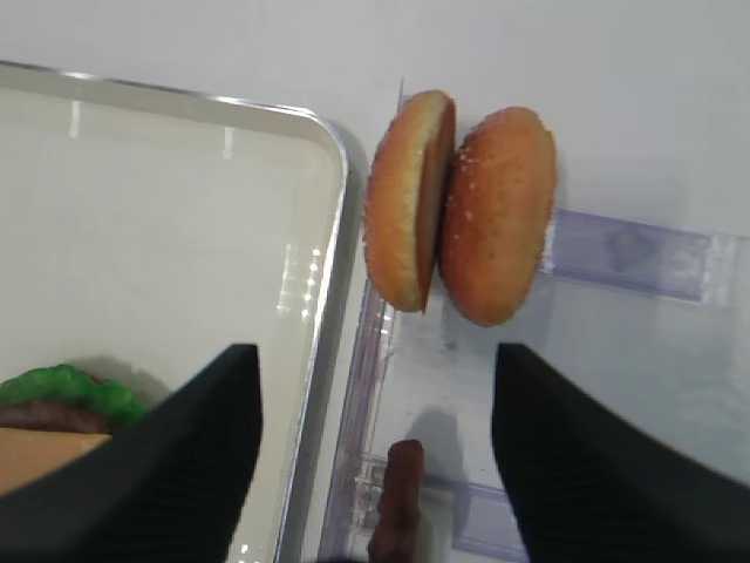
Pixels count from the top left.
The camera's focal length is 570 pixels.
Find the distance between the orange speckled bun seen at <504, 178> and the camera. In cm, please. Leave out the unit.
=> 20.5
